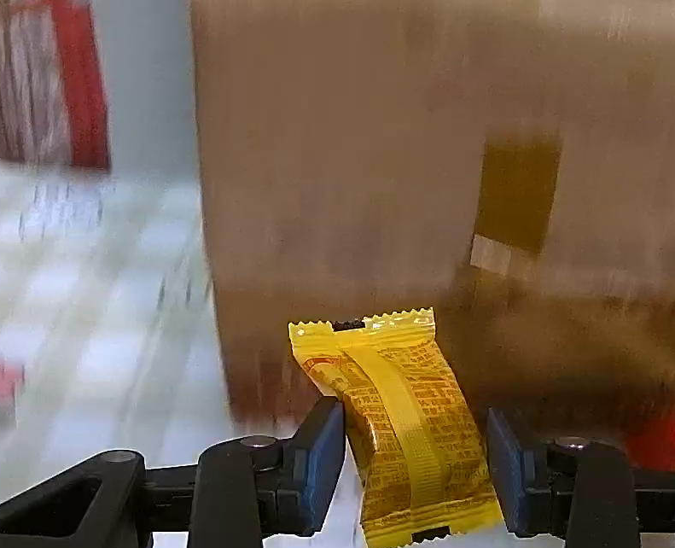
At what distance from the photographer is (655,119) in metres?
0.199

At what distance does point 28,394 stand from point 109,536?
0.285 meters

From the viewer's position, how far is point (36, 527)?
82 mm

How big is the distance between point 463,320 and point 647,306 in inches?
3.21

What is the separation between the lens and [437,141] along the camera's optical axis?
0.213 m

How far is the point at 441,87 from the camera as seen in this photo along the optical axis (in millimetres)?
200

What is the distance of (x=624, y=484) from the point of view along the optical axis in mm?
83

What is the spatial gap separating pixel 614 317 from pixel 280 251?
0.475 ft

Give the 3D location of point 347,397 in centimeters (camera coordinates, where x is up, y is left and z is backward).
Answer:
(-2.9, -0.2, -15.0)

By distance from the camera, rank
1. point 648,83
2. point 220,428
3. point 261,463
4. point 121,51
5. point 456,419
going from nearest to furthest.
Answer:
point 261,463, point 456,419, point 648,83, point 220,428, point 121,51

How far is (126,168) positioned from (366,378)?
1149 mm

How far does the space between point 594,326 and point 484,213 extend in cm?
8.0

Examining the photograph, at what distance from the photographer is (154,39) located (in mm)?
1107

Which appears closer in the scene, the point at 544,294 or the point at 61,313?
the point at 544,294

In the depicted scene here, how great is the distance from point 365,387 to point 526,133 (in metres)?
0.110

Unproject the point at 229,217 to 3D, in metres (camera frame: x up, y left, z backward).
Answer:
(0.021, 0.041, -0.239)

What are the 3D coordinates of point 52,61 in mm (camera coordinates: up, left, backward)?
(247, 344, -675)

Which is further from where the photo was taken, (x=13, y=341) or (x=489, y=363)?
(x=13, y=341)

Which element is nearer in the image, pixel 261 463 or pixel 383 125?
pixel 261 463

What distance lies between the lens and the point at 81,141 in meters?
0.766

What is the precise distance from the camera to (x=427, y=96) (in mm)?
202

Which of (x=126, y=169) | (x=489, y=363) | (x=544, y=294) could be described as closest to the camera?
(x=544, y=294)

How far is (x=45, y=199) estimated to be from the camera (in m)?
0.487
